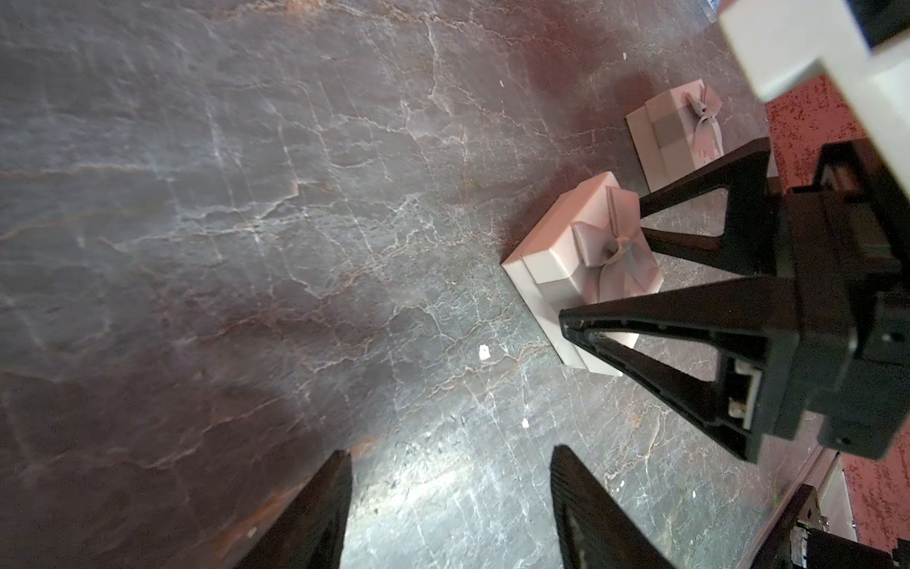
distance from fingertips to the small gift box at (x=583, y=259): 4.0 in
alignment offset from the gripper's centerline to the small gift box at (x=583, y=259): right 2.4 in, up 1.2 in
